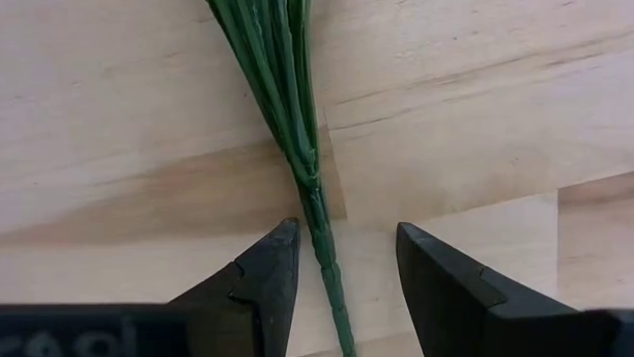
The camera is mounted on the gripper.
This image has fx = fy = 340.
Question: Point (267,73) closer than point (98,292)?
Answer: Yes

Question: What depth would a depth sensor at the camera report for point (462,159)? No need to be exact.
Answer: 10cm

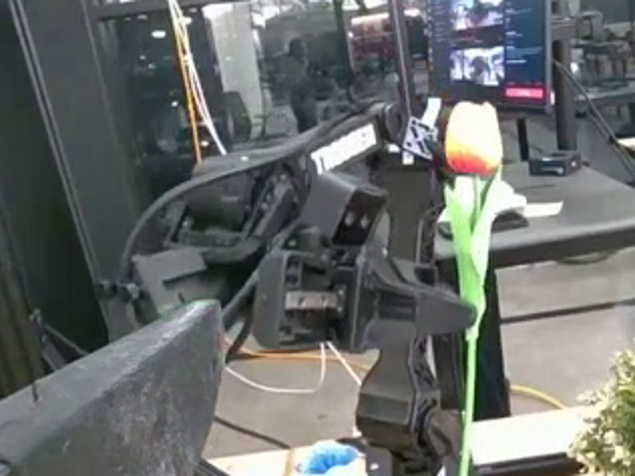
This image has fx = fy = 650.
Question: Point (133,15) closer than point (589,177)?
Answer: No

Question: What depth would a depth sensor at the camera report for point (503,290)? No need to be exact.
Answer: 331cm

